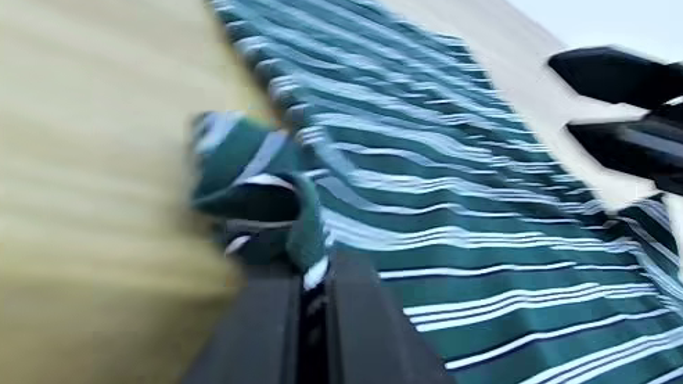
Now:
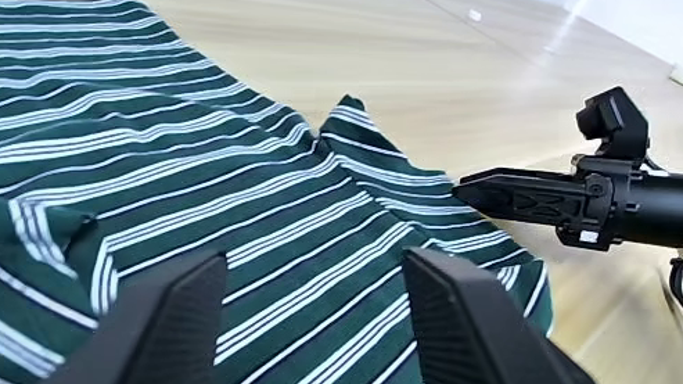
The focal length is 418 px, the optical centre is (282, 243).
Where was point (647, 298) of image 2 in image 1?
out of view
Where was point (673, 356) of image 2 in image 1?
out of view
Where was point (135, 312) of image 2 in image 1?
on the gripper
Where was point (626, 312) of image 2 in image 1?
out of view
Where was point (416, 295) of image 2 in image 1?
on the gripper
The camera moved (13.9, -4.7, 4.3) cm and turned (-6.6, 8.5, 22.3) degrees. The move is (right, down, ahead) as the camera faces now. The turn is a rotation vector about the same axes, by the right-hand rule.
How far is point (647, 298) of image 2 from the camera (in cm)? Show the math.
Same point in image 1: out of view, so can't triangulate
Estimated depth ~ 31.2 cm
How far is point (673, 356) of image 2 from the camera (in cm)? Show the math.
Same point in image 1: out of view, so can't triangulate
Estimated depth ~ 27.5 cm
